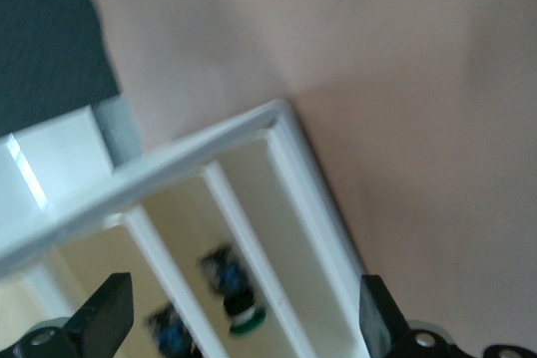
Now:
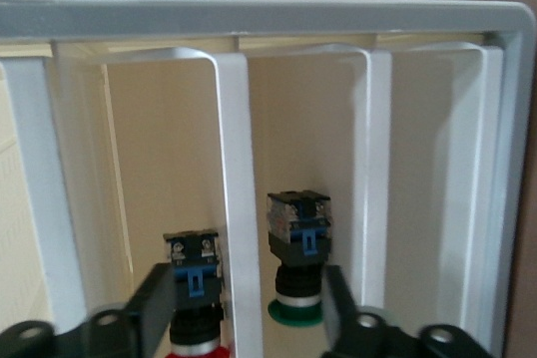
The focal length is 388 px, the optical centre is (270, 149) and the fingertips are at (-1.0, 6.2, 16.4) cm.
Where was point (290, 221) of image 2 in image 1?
[215, 270]
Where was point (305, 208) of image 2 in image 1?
[221, 257]
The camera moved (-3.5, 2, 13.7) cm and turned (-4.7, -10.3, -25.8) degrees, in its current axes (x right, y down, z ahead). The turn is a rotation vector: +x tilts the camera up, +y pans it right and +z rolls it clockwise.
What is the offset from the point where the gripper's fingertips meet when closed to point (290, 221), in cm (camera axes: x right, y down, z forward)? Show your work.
Match in image 1: (215, 270)
Lens distortion: small
With the camera's turn undone = (215, 270) rotated by (4.7, 10.3, 25.8) degrees = (245, 216)
Shift in x = 245 - 290 = -45 px
Pixels from centre = 245 - 270 = -25 px
Depth = (focal length * move right - pixels from centre * move ahead) / shift = (388 * (-3.5) - (-25) * 13.7) / (-45) = (-1358 - (-342.5)) / (-45) = -1015.5 / (-45) = 22.6 cm
Right of the camera = (x - centre x) * depth / focal length = (290 - 270) * 22.6 / 388 = 1.2 cm
Down from the camera = (y - centre y) * depth / focal length = (221 - 149) * 22.6 / 388 = 4.2 cm
From the fingertips = (right, down, depth) - fingertips = (1.2, 4.2, 22.6) - (-1.0, 6.2, 16.4) = (2.2, -2.0, 6.2) cm
Between the fingers? no
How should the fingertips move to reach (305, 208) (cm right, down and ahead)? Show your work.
Match in image 1: (221, 257)
Lens distortion: small
With the camera's turn undone = (221, 257) rotated by (4.7, 10.3, 25.8) degrees = (255, 207)
Shift in x = 255 - 305 = -50 px
Pixels from centre = 255 - 270 = -15 px
Depth = (focal length * move right - pixels from centre * move ahead) / shift = (388 * (-3.5) - (-15) * 13.7) / (-50) = (-1358 - (-205.5)) / (-50) = -1152.5 / (-50) = 23.1 cm
Right of the camera = (x - centre x) * depth / focal length = (305 - 270) * 23.1 / 388 = 2.1 cm
Down from the camera = (y - centre y) * depth / focal length = (208 - 149) * 23.1 / 388 = 3.5 cm
From the fingertips = (right, down, depth) - fingertips = (2.1, 3.5, 23.1) - (-1.0, 6.2, 16.4) = (3.1, -2.7, 6.7) cm
Between the fingers? no
